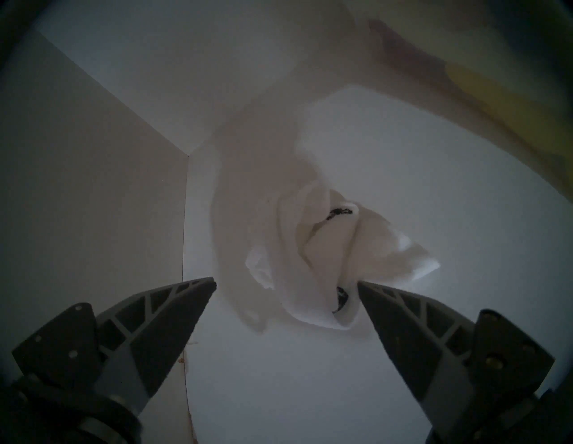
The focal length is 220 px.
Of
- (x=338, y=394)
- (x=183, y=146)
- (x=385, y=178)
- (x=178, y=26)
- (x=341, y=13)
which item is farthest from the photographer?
(x=183, y=146)

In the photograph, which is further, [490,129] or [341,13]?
[341,13]

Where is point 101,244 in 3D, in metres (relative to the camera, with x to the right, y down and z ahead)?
(-0.194, 0.025, 0.204)

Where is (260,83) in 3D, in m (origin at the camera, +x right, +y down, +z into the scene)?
(-0.045, -0.255, 0.383)

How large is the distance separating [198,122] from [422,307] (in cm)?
45.2

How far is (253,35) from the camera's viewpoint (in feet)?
1.056

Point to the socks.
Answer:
(325, 257)

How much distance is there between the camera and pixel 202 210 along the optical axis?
321 mm

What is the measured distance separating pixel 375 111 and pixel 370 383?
0.242 metres

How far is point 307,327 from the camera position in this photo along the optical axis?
0.512 feet

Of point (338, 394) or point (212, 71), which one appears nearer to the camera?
point (338, 394)

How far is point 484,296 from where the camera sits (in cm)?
10.5

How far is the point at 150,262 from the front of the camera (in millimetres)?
251

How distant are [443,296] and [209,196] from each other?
1.008 ft

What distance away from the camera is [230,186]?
308 mm

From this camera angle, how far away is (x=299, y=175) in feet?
0.780

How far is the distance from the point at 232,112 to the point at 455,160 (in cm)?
38.4

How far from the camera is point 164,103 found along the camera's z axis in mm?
358
